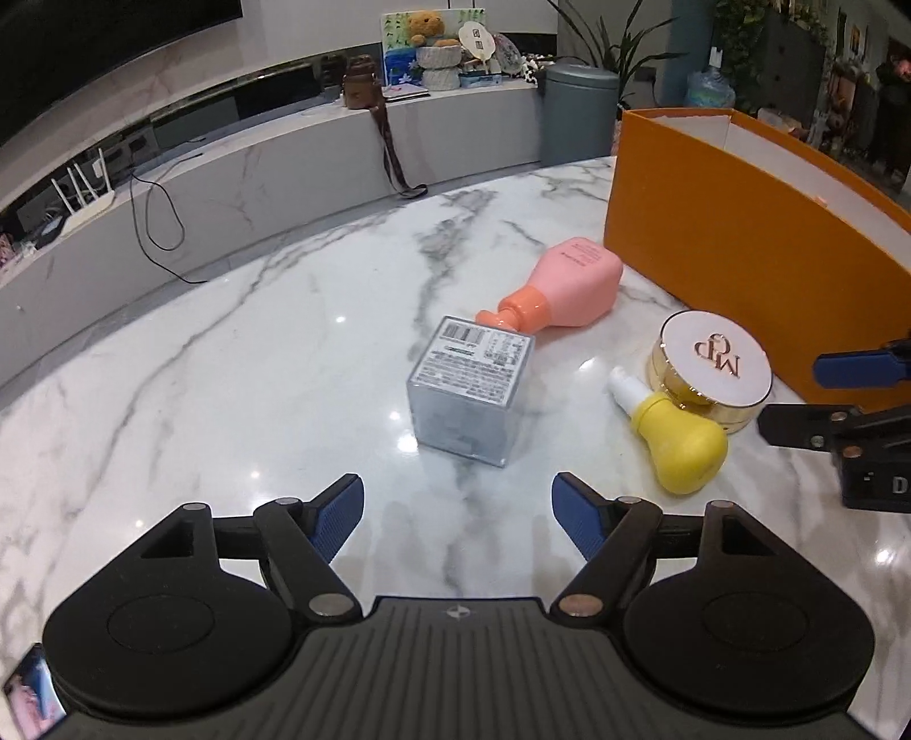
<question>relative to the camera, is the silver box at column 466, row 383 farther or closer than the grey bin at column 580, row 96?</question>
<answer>Closer</answer>
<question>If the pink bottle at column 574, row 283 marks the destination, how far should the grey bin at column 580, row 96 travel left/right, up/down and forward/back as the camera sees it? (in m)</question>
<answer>Left: 0.305 metres, down: 0.809 metres, back: 0.816 metres</answer>
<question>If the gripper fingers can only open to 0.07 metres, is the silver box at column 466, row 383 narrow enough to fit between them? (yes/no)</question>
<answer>Yes</answer>
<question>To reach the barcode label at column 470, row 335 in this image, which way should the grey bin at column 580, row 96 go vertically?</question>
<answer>Down</answer>
